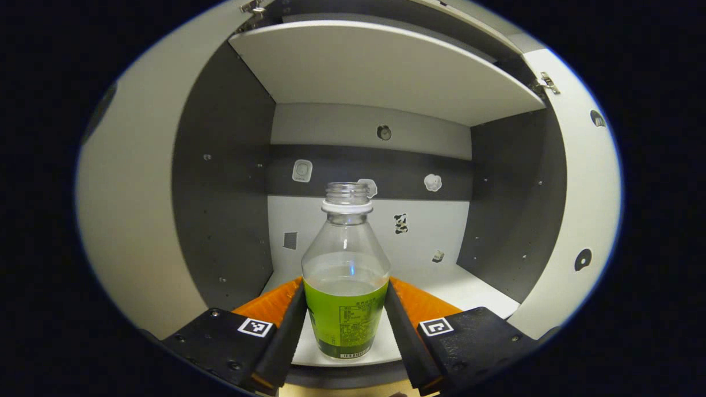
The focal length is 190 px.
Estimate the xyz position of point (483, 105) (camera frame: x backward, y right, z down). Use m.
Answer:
(-0.249, 0.259, -0.206)

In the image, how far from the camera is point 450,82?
0.674 ft

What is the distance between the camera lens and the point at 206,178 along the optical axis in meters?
0.138

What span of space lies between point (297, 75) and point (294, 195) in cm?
25.4

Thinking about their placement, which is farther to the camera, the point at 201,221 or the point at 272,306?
the point at 201,221

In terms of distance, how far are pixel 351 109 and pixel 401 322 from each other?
40.7 centimetres

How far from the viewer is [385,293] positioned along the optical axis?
0.390ft

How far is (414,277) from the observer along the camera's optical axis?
38.9 cm

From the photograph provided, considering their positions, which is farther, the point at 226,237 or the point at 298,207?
the point at 298,207

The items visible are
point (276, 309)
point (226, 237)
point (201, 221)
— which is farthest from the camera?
point (226, 237)

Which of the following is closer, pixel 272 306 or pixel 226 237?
pixel 272 306

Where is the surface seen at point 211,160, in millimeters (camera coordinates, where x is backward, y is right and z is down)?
(-143, -143, -44)

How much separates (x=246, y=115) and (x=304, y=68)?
117 millimetres

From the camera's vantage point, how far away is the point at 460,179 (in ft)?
1.330

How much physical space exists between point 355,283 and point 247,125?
10.39 inches

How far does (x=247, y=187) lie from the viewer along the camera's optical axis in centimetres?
24.5

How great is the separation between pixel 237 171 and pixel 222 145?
56 millimetres

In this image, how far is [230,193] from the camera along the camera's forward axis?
0.632 ft

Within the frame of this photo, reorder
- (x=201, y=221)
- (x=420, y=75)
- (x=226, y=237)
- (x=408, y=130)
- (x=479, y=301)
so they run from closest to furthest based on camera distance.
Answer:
(x=201, y=221)
(x=226, y=237)
(x=420, y=75)
(x=479, y=301)
(x=408, y=130)

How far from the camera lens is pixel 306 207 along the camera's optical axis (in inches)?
13.99

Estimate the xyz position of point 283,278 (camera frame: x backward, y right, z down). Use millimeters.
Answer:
(-350, -150, 201)

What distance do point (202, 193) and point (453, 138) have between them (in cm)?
50.4

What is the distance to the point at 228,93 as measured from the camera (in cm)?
14.2
